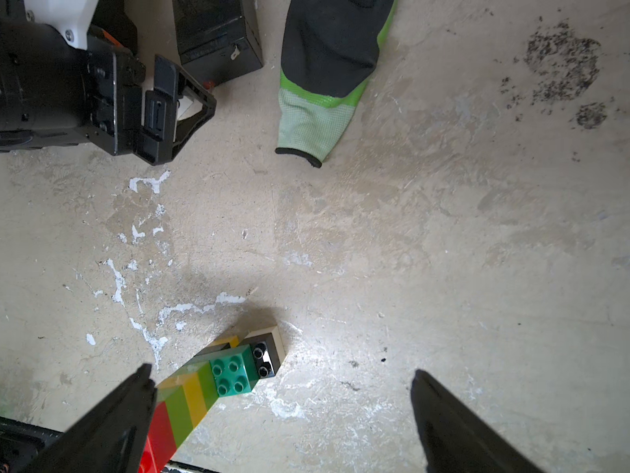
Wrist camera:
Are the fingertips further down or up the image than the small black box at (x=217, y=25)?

The fingertips are further down in the image.

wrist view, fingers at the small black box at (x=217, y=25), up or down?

Shift up.

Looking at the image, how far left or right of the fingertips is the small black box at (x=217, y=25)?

From here, 5.6 cm left.

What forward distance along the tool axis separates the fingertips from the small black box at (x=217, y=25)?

Still 22.8 cm.

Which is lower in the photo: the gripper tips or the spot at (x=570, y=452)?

The spot at (x=570, y=452) is lower in the photo.

